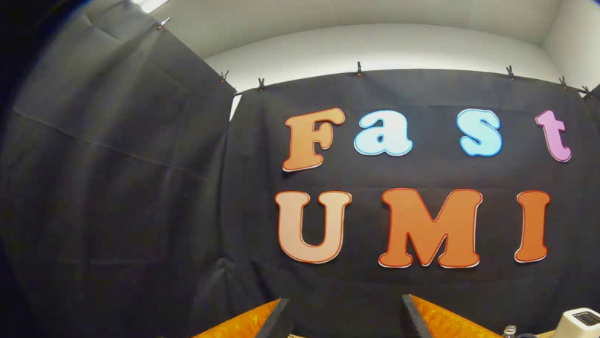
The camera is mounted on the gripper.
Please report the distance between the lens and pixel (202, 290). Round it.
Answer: 28 in
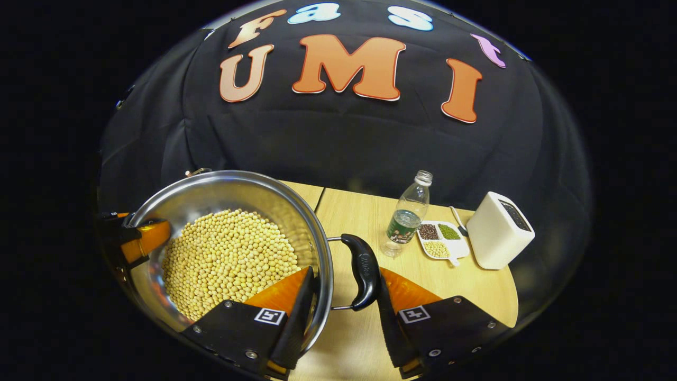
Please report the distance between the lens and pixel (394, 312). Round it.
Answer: 3 in
